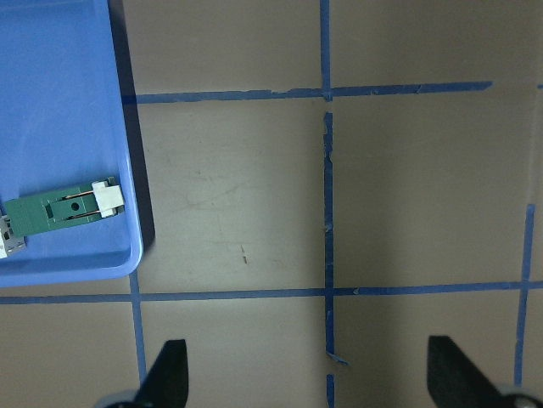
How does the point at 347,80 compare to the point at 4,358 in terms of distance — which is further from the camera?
the point at 4,358

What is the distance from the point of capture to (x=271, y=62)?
43.9 centimetres

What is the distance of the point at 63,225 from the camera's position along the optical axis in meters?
0.433

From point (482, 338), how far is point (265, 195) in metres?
0.328

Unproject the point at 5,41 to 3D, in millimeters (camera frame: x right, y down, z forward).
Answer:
(-299, -183, 436)

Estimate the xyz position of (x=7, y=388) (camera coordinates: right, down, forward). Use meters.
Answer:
(-0.352, 0.240, 0.515)

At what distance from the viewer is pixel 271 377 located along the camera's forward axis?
0.509 m

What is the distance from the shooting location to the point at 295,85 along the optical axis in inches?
17.44

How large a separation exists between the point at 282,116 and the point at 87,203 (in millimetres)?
234

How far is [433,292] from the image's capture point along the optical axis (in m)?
0.486

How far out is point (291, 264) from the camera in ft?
1.578

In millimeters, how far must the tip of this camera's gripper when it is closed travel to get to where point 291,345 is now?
361

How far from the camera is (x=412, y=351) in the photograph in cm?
50.0

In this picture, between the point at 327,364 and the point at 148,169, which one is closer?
the point at 148,169

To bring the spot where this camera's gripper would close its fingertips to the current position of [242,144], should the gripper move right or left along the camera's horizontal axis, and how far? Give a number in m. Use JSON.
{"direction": "left", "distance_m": 0.049}

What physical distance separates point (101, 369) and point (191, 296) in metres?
0.158

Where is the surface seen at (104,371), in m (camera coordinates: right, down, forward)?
(-0.219, 0.214, 0.510)

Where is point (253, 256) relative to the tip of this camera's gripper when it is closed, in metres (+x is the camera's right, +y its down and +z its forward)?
(-0.038, 0.004, 0.319)

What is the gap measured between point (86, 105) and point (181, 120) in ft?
0.354

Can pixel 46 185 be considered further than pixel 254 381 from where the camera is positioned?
No

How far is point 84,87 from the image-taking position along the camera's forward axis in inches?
17.49

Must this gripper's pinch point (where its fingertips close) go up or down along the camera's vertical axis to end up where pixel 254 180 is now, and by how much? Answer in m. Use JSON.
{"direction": "up", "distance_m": 0.087}

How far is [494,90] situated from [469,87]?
28 mm

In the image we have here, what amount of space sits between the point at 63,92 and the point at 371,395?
528mm

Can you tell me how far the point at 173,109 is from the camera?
44.9 cm
